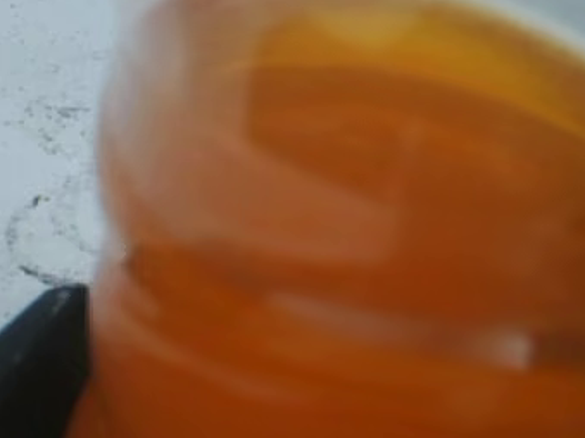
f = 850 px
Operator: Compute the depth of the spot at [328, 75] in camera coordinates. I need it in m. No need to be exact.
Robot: About 0.24 metres.
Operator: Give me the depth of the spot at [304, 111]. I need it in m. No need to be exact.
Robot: 0.22 metres from the camera.
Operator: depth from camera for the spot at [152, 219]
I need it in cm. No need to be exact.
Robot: The depth is 18 centimetres.
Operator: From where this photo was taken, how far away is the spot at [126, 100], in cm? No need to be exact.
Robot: Its depth is about 21 centimetres.
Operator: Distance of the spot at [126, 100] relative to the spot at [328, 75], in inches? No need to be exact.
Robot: Around 2 inches, point to point.
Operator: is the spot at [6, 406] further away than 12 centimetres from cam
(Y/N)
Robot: N
